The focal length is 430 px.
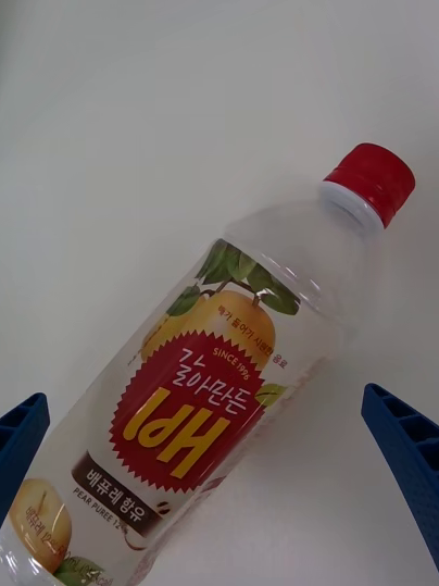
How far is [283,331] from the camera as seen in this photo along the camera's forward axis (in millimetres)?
149

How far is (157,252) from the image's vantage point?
235 millimetres

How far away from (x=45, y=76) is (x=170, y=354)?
0.252 metres

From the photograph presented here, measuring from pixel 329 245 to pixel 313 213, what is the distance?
1.8 centimetres

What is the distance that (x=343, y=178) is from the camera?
168mm

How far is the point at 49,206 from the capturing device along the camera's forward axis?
0.266 m

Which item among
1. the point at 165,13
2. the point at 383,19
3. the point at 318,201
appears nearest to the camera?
the point at 318,201

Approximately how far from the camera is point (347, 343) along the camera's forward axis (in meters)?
0.196

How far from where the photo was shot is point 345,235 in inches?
6.87

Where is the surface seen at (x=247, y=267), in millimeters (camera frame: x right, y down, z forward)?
(10, -9, 152)

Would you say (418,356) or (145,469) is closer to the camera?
(145,469)

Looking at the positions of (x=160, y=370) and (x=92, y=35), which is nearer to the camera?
(x=160, y=370)

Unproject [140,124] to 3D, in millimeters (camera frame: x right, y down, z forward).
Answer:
(-49, -104, 259)

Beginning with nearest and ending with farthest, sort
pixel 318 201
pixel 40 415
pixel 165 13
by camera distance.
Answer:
pixel 40 415, pixel 318 201, pixel 165 13

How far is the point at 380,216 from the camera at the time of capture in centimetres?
16.5

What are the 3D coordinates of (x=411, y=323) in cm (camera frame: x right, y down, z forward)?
(8.4, 1.3, 19.0)

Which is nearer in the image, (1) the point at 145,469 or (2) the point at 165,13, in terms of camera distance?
(1) the point at 145,469

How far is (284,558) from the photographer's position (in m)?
0.184

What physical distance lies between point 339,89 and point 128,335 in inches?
6.79

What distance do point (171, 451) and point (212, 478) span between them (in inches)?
0.86

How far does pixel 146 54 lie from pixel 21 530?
0.270m

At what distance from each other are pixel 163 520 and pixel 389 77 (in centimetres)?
22.9

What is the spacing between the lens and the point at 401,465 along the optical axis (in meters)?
0.113
